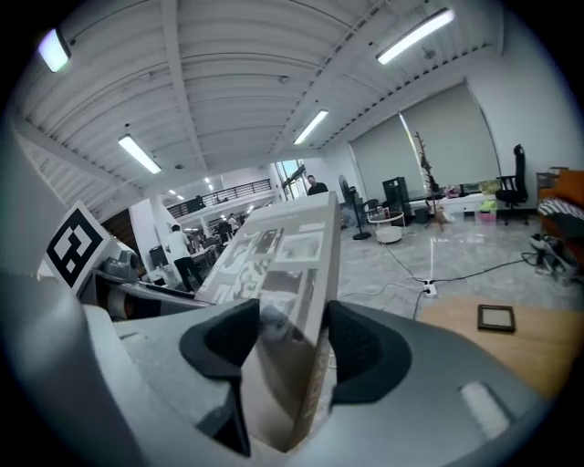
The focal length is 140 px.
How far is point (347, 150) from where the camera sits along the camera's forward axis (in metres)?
3.600

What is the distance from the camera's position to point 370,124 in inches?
105.14

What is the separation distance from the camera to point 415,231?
2.004 m

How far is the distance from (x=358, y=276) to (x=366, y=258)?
1.564 feet

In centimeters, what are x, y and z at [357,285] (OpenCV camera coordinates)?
(70.4, 55.1, 138.5)

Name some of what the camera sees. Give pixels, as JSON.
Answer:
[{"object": "book", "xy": [284, 265]}]

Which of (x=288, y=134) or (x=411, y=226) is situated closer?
(x=411, y=226)

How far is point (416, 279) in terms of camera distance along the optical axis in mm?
1037

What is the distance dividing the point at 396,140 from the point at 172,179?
5.598 metres

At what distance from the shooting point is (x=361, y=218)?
139.77 inches

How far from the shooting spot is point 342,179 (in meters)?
2.576

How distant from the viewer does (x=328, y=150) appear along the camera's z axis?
4.160 metres

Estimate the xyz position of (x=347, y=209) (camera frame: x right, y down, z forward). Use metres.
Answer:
(1.556, -0.755, 3.778)

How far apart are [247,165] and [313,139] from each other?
2.083 meters

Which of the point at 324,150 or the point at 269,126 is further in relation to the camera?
the point at 324,150

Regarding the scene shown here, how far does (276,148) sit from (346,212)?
268.1 cm

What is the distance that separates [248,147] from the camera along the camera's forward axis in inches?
116.01

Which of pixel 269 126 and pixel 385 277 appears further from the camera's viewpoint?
pixel 269 126
